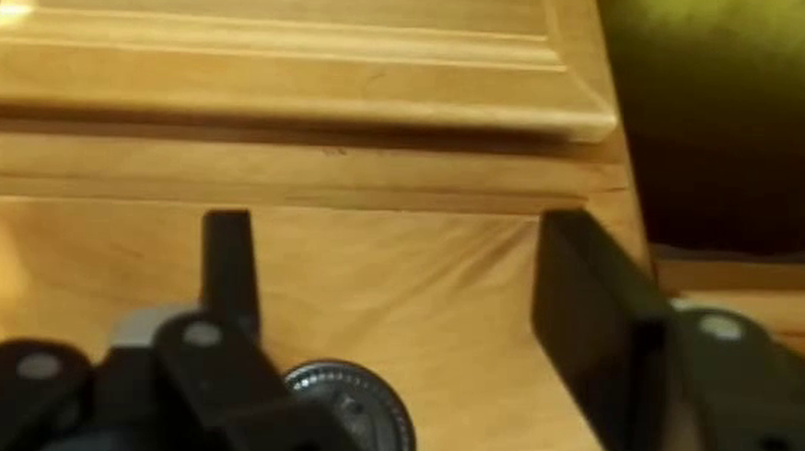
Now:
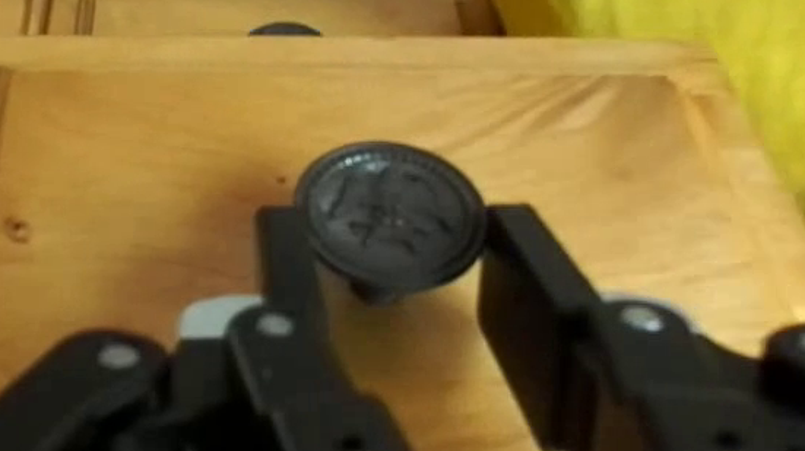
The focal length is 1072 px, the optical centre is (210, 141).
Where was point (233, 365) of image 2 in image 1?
on the gripper
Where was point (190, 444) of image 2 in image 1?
on the gripper
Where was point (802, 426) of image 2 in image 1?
on the gripper
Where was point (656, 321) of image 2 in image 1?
on the gripper
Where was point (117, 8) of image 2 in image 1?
out of view
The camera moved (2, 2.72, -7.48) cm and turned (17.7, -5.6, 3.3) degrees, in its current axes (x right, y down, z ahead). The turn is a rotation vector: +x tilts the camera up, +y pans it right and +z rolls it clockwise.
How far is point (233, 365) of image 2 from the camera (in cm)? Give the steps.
Match in image 1: it moves with the camera, so can't triangulate
Estimated depth ≈ 12.1 cm
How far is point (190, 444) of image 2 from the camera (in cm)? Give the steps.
Match in image 1: it moves with the camera, so can't triangulate
Estimated depth ≈ 11.9 cm
